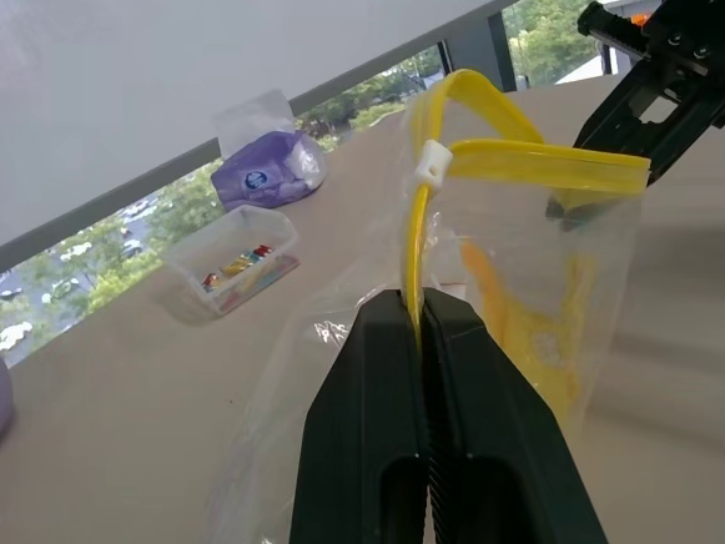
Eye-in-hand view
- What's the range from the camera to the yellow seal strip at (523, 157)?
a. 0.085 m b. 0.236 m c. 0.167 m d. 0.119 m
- d.
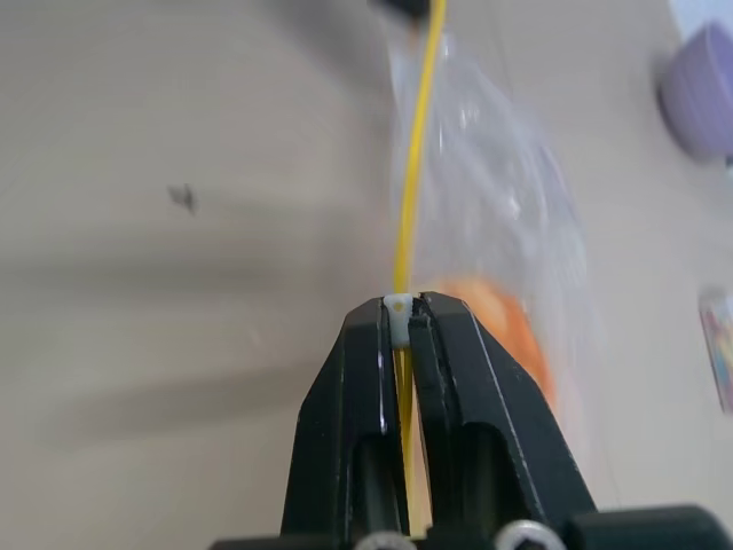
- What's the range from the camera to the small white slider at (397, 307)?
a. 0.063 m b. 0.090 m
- b.
